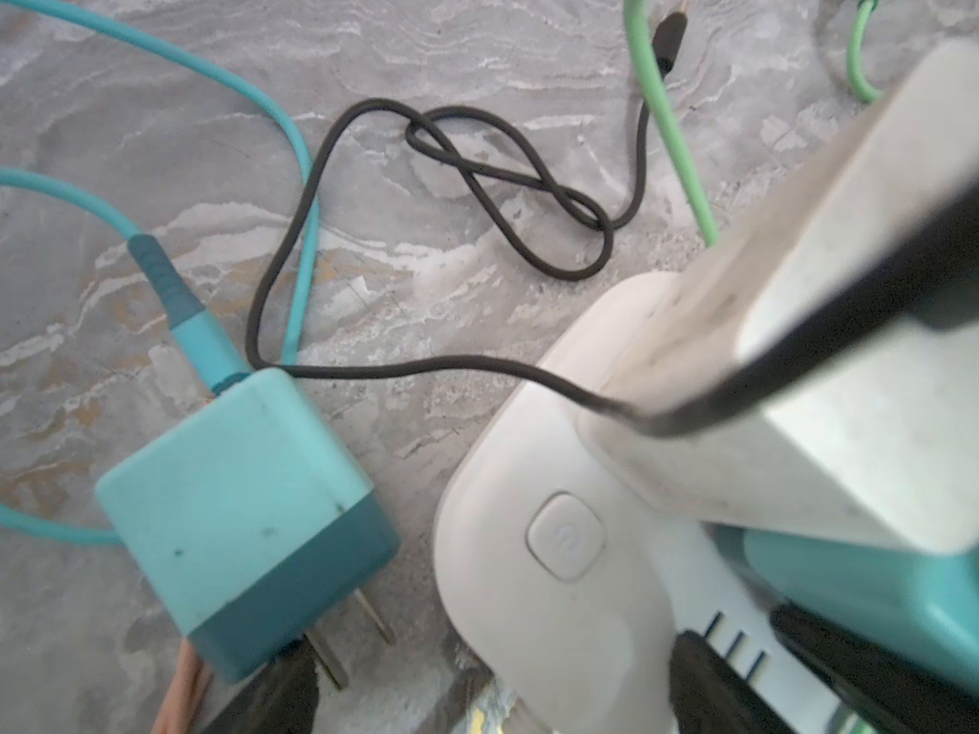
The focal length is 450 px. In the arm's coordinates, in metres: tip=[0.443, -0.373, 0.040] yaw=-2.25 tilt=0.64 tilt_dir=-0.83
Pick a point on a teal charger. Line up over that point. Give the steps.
Teal charger: at (246, 515)
Going straight down, the gripper lands at: (488, 661)
Offset right in the image: about -0.047 m
Offset up in the image: about 0.029 m
Image right, in the arm's axes = (cos(yaw), sin(yaw)) = (cos(-2.25), sin(-2.25)) = (-0.628, -0.778)
Image up, in the arm's axes = (-sin(yaw), cos(yaw)) = (0.778, -0.628)
Move = offset right * image right + offset up * image up = -0.047 * (-0.628, -0.778) + 0.029 * (0.778, -0.628) = (0.052, 0.018) m
Goal = tip + move = (0.443, -0.373) + (0.052, 0.018) = (0.495, -0.355) m
Length of the move = sqrt(0.052^2 + 0.018^2) = 0.055 m
Lined up to begin with (within 0.02 m)? 0.055 >= 0.02, so no
